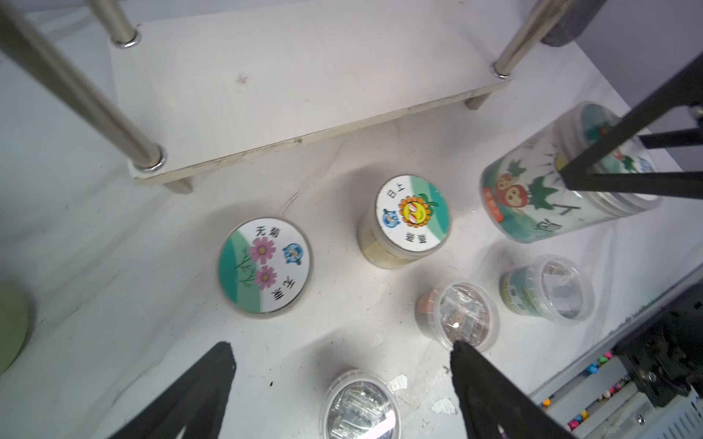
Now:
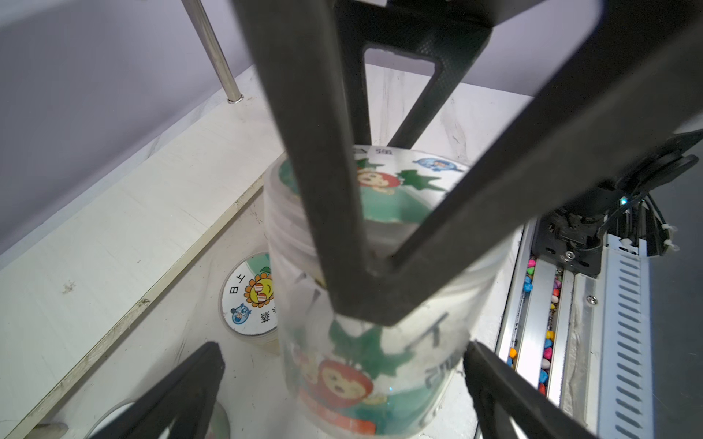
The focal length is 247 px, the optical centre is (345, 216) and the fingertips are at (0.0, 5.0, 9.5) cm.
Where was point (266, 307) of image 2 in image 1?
[413, 229]
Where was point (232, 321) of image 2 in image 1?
[382, 219]
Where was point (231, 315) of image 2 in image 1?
[383, 214]
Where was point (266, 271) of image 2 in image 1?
[422, 198]
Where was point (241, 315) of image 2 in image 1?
[390, 220]
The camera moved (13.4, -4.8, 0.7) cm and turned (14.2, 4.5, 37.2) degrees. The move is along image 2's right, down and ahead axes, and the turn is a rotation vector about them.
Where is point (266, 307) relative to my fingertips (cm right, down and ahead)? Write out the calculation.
In image 1: (413, 229)
Lens distortion: small
With the camera's turn undone = (413, 229) rotated by (-14.2, -4.5, -37.2) degrees = (408, 248)
Parallax in x = 408 − 266 = 142 px
Pixels from centre = 408 − 345 = 63 px
Depth = (focal length × move right − pixels from centre × move ahead) / parallax = (247 × 13.4 − 63 × 0.7) / 142 = (3309.8 − 44.1) / 142 = 3265.7 / 142 = 23.0 cm
Right of the camera ≈ -7.4 cm
Down from the camera ≈ 8.0 cm
From the fingertips = (right, down, depth) − fingertips = (-7.4, 8.0, 23.0) − (0.0, 5.0, 9.5) = (-7.4, 3.0, 13.5) cm
Between the fingers? no
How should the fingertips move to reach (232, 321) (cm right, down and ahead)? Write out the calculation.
In image 1: (382, 219)
Lens distortion: small
With the camera's turn undone = (382, 219) rotated by (-14.2, -4.5, -37.2) degrees = (378, 259)
Parallax in x = 378 − 232 = 146 px
Pixels from centre = 378 − 345 = 33 px
Depth = (focal length × move right − pixels from centre × move ahead) / parallax = (247 × 13.4 − 33 × 0.7) / 146 = (3309.8 − 23.1) / 146 = 3286.7 / 146 = 22.5 cm
Right of the camera ≈ -10.3 cm
Down from the camera ≈ 8.9 cm
From the fingertips = (right, down, depth) − fingertips = (-10.3, 8.9, 22.5) − (0.0, 5.0, 9.5) = (-10.3, 3.9, 13.0) cm
Between the fingers? no
